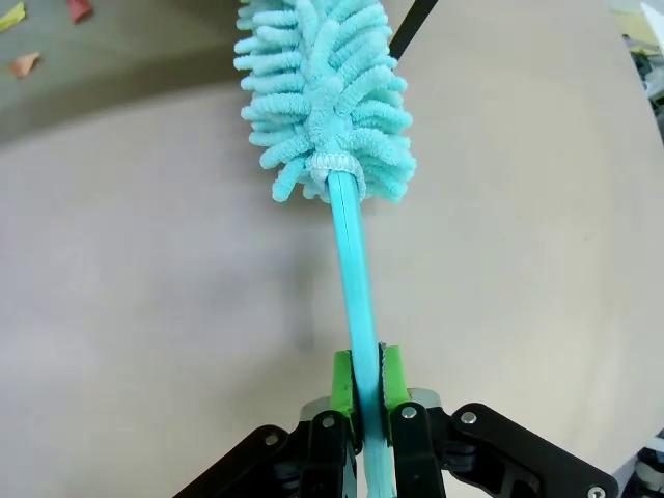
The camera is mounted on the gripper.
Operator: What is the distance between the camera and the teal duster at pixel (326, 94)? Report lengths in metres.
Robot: Estimated at 0.125 metres.
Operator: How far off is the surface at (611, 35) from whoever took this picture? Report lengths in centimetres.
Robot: About 32.8 centimetres.
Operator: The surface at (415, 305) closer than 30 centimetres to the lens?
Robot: Yes.
